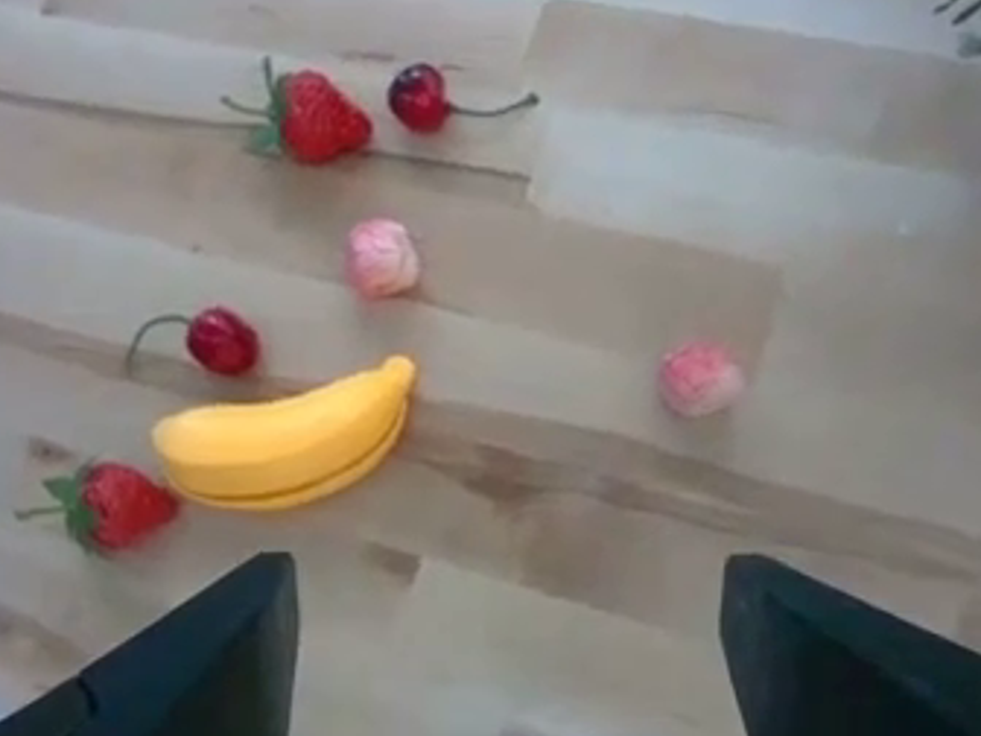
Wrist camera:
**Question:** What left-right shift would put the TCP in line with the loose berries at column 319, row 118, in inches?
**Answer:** Left 2.2 inches.

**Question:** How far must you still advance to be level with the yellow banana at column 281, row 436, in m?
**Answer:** About 0.204 metres.

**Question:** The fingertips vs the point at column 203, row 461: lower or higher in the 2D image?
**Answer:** Lower.

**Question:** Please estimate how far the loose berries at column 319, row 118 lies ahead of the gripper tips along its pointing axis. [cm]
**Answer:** About 26.9 centimetres.

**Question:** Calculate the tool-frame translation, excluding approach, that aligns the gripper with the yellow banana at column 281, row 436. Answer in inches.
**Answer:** Left 2.6 inches; down 2.3 inches.

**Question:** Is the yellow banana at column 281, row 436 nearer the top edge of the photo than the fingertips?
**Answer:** Yes.

